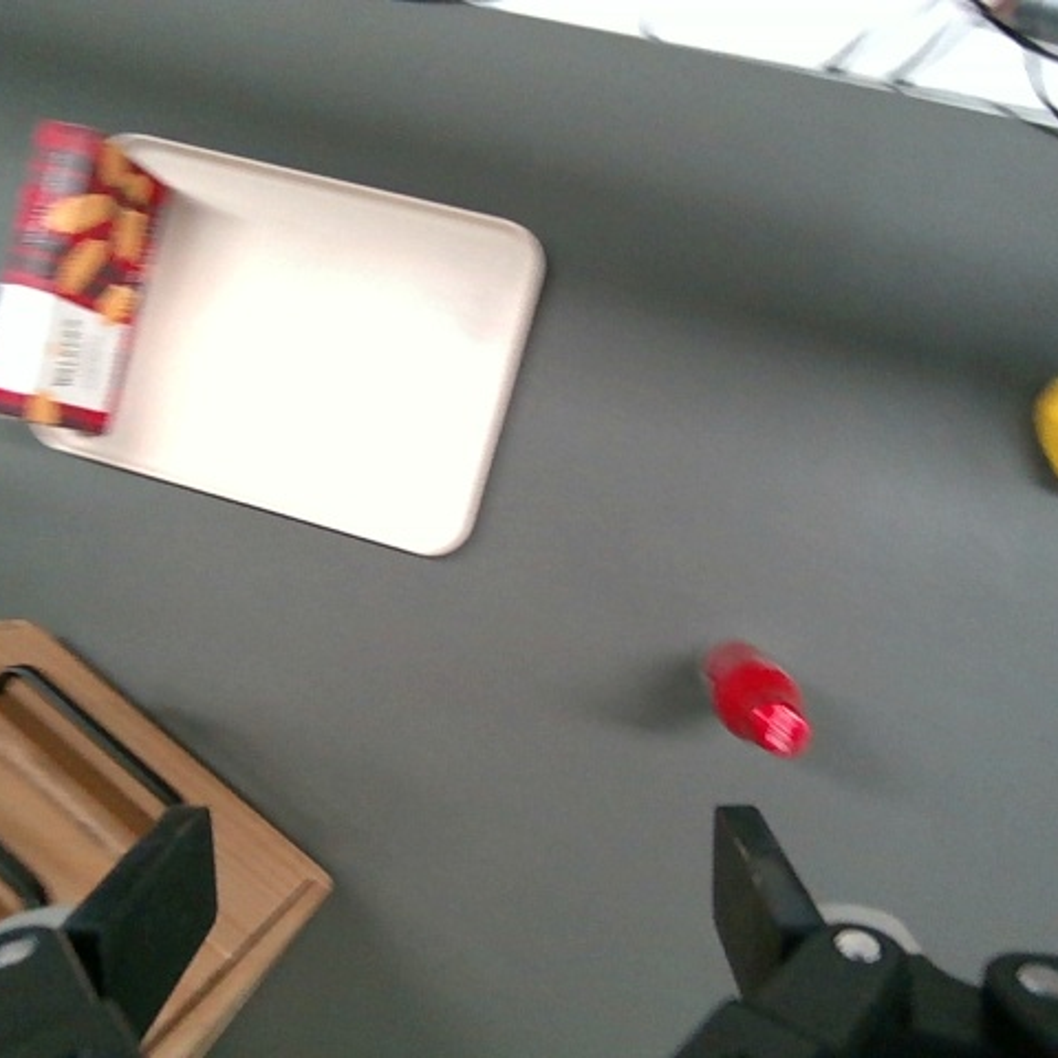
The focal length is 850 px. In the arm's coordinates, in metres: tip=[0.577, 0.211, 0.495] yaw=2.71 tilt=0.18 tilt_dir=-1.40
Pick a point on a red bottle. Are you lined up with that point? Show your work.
Red bottle: pixel (754, 693)
Going straight down, the gripper lands at: (571, 612)
Error right in the picture ≈ 0.115 m
Error up in the picture ≈ -0.039 m
Picture right, in the arm's axes = (cos(yaw), sin(yaw)) = (cos(2.71), sin(2.71)) = (-0.908, 0.418)
Picture up, in the arm's axes = (-sin(yaw), cos(yaw)) = (-0.418, -0.908)
Move = error right × picture right + error up × picture up = 0.115 × (-0.908, 0.418) + (-0.039) × (-0.418, -0.908) = (-0.088, 0.083) m
New position = tip + move = (0.577, 0.211) + (-0.088, 0.083) = (0.489, 0.294) m
Length of the move = √((-0.088)² + 0.083²) = 0.121 m
Lined up (within 0.02 m)? 0.121 ≥ 0.02, so no
